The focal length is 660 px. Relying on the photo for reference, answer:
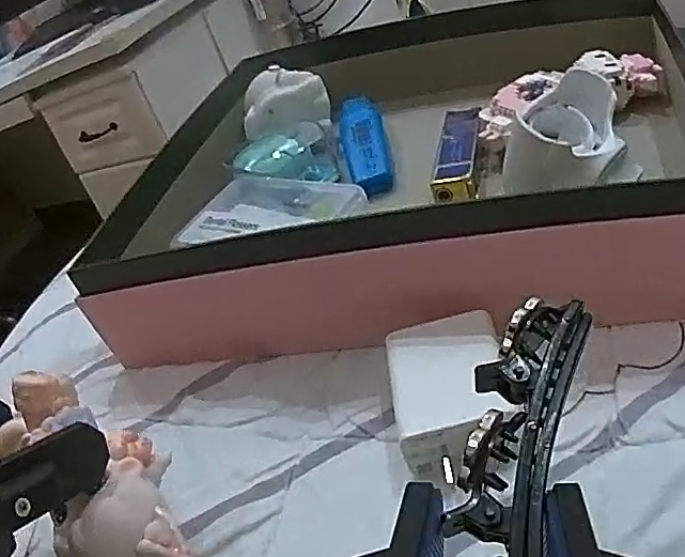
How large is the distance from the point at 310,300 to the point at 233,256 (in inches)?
1.35

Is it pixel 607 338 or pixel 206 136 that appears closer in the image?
pixel 607 338

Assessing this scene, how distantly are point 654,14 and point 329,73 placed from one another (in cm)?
21.4

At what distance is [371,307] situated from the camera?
0.814ft

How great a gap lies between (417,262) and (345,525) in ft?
0.30

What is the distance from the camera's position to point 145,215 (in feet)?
1.11

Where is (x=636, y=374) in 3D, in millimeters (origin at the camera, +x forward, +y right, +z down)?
(205, 98, 32)

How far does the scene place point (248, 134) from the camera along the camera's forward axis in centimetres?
40.0

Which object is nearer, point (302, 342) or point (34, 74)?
point (302, 342)

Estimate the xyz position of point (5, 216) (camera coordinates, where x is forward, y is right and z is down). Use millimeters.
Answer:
(2367, -1347, -266)

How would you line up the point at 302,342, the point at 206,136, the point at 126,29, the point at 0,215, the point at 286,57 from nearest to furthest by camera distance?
the point at 302,342
the point at 206,136
the point at 286,57
the point at 126,29
the point at 0,215

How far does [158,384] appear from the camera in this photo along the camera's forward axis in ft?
0.96

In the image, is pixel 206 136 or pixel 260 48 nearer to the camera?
pixel 206 136

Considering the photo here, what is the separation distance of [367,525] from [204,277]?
11.6 cm

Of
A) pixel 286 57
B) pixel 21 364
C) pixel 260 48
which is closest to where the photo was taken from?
pixel 21 364

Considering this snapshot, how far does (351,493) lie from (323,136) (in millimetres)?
228

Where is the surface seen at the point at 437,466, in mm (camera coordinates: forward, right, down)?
(204, 30, 60)

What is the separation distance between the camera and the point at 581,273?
0.21m

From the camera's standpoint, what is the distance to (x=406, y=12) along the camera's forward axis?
116.3 cm

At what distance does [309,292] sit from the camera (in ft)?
0.82

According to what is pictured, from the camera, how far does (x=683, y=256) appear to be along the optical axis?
0.20 meters

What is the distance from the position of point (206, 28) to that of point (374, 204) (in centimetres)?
112.6

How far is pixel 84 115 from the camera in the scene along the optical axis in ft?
4.04
